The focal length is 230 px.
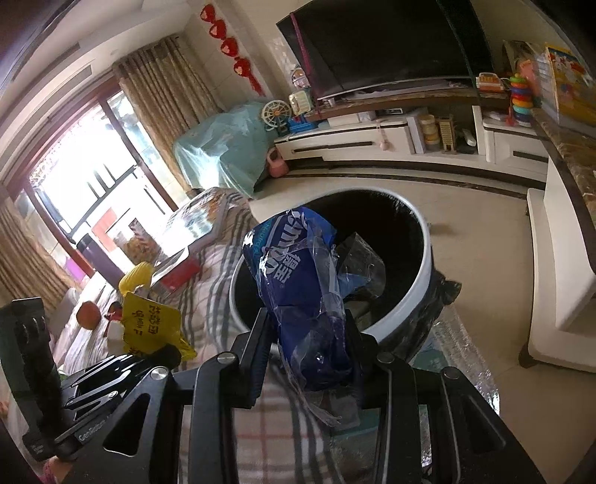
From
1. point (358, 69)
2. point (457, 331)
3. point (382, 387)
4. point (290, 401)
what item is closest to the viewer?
point (382, 387)

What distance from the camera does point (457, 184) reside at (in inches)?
35.87

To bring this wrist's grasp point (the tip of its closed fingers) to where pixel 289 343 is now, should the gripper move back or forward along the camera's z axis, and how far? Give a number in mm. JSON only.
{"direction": "back", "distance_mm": 39}

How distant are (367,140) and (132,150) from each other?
2.450 metres

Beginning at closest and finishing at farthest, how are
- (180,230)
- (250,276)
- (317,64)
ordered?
(250,276) → (180,230) → (317,64)

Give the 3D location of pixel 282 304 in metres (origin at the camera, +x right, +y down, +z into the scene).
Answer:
(-0.009, 0.021, 0.098)

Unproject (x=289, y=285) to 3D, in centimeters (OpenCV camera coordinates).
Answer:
(-0.6, 1.3, 10.1)

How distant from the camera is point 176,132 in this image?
2.017m

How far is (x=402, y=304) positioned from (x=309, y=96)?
68.23 inches

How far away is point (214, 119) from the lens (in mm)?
1956

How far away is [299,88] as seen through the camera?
1.514 metres

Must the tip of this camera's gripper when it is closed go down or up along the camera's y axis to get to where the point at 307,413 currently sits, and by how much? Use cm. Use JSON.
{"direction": "down", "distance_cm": 9.2}

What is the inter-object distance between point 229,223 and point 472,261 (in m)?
0.751

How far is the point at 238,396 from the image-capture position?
65 millimetres

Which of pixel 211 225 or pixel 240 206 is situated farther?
pixel 240 206

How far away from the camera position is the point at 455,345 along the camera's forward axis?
34.0 centimetres

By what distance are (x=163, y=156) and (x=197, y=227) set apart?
2.298 m

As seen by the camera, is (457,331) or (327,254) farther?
(457,331)

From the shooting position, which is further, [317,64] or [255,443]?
[317,64]

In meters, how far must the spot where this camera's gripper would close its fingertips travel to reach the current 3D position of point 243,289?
0.126

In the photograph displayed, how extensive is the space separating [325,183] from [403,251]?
1344 mm

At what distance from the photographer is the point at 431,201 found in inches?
36.08

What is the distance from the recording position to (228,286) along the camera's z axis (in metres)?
0.253

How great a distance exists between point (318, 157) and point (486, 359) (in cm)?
159.9

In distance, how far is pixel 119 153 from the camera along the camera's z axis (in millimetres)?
2577

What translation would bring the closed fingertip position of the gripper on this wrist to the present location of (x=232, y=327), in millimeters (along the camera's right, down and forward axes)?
(-70, 33, 78)

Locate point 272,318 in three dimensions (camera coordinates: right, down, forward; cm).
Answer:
(-1.4, 2.9, 10.2)
